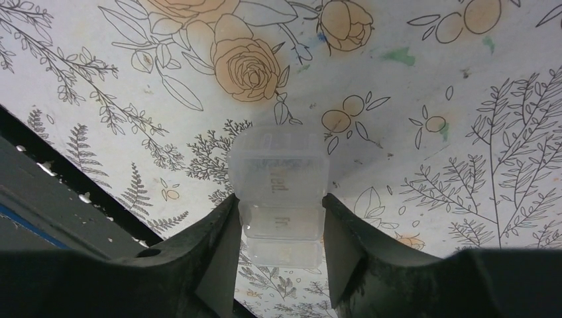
Which of these two is further from the camera: point (x=0, y=122), point (x=99, y=39)? -> point (x=0, y=122)
How far is point (x=528, y=105) from point (x=0, y=122)? -> about 23.8 cm
So how far away from us is point (x=396, y=125) in this picture? -> about 12.3 cm
Camera distance of point (x=419, y=167)? -> about 13.8 cm
Taking 7 cm as the threshold, is point (x=33, y=95) beyond it from the camera? -> yes
How far is point (x=528, y=105) from me, looking through this camera? -> about 11.2 cm
From the camera, how far is point (x=126, y=32)? -> about 10.5 cm
Based on this photo, what's the distance between point (x=99, y=39) and point (x=33, y=95)? -> about 4.9 cm
